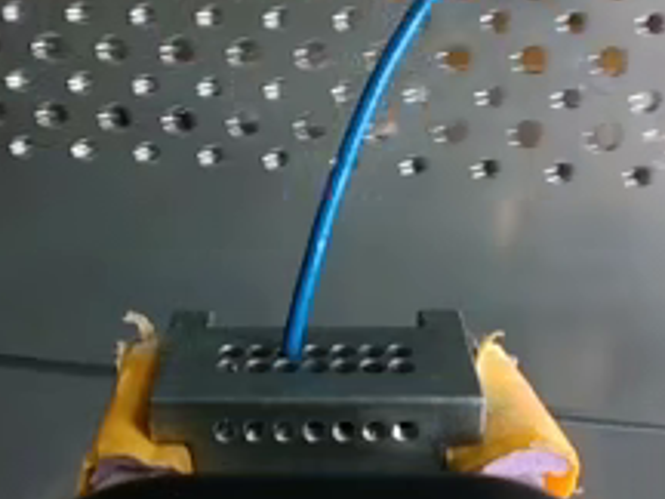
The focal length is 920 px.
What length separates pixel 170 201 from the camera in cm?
27.7

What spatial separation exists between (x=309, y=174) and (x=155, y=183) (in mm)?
47

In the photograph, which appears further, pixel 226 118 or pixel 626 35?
pixel 226 118

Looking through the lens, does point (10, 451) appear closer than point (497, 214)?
No

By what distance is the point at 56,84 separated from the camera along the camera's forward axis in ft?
0.905

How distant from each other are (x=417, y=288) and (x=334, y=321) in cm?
2.7

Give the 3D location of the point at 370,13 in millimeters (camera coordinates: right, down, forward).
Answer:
(11, -65, 258)

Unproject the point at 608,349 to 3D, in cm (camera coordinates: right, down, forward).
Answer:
(7.7, 2.8, 26.4)

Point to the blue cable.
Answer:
(364, 118)

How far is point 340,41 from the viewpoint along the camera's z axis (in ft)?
0.854

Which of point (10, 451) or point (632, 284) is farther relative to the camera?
point (10, 451)

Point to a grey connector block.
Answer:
(318, 380)

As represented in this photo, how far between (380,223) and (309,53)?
52 millimetres

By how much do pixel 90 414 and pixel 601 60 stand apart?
18.6 cm

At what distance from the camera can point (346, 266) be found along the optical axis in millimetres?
272

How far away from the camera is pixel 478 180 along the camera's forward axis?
261mm

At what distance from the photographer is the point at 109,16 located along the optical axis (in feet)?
0.885

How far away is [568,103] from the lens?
25.5cm

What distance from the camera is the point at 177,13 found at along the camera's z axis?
26.6cm
